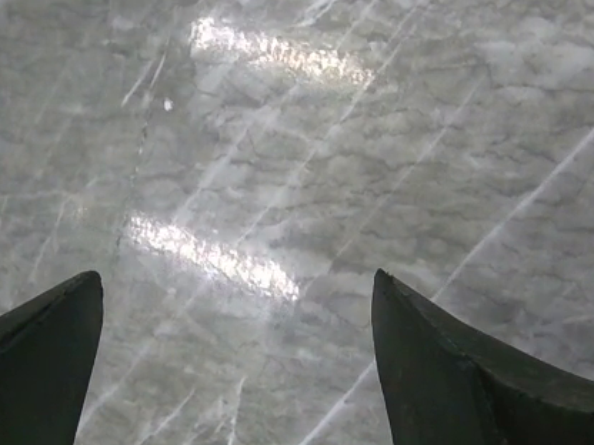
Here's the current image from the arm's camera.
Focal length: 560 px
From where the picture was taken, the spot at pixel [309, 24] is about 23 cm away.
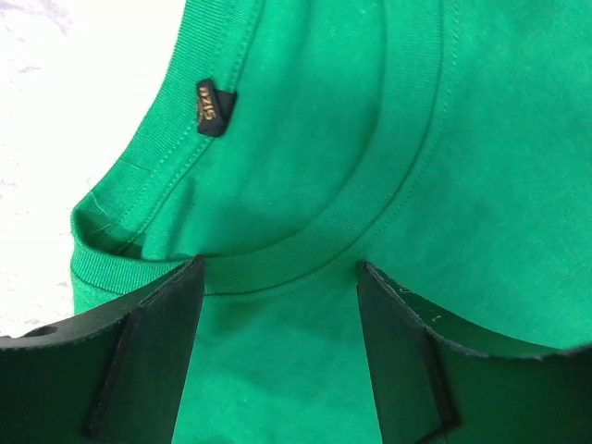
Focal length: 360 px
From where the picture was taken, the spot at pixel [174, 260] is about 15 cm away.
